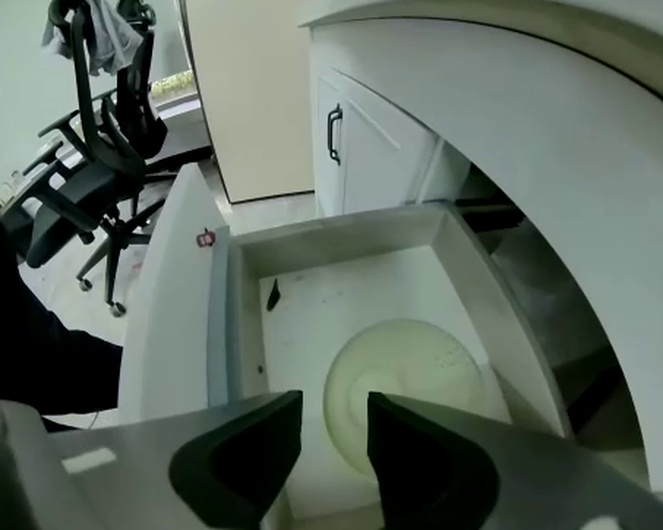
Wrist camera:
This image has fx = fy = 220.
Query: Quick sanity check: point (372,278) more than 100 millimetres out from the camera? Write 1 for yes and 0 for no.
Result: 1
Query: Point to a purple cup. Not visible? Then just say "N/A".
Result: N/A
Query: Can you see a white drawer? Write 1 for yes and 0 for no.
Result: 1
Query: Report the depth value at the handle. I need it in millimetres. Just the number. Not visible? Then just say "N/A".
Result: 490
